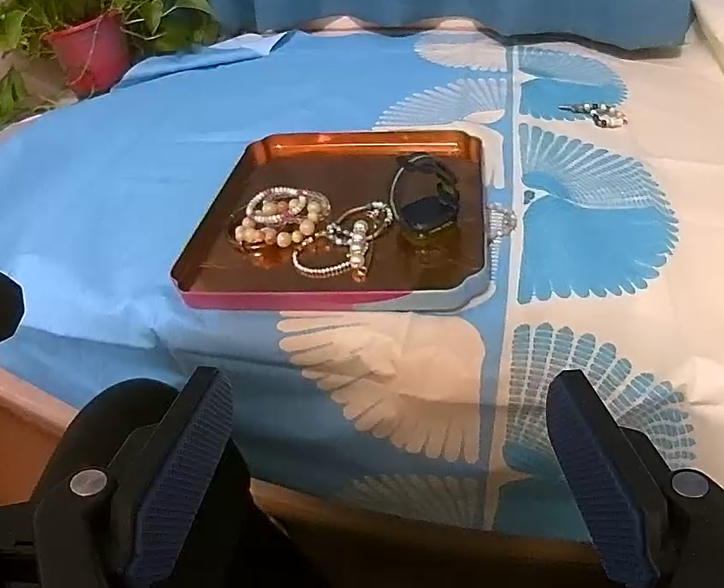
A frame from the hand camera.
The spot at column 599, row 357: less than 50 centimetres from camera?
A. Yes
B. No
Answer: A.
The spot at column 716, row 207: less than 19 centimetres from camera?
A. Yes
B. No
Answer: B.
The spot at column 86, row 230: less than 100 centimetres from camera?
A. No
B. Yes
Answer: B.
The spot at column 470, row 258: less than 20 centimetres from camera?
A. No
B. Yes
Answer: A.
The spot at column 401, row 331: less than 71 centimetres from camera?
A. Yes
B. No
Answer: A.
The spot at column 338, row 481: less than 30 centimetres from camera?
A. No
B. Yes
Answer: A.
